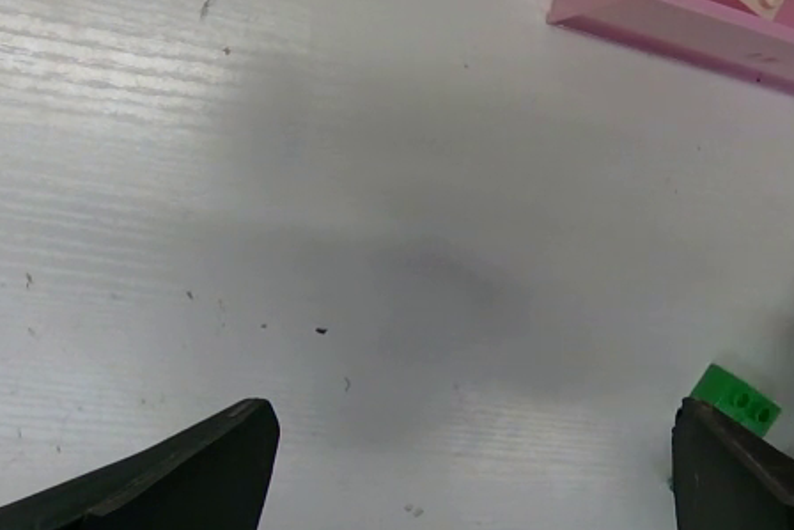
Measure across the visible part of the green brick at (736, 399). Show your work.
True size ≈ 4.0 cm
Edge pixels: (703, 380), (775, 421)
Size in pixels = sqrt((775 - 703)^2 + (421 - 380)^2) = 83 px
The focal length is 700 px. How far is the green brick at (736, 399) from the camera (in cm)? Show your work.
Distance = focal length * true size / size in pixels = 700 * 4.0 / 83 = 33.7 cm
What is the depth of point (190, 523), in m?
0.11
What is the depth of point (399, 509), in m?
0.31
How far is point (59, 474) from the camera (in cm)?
25.8
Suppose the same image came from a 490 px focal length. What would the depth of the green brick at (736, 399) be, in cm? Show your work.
Distance = focal length * true size / size in pixels = 490 * 4.0 / 83 = 23.6 cm
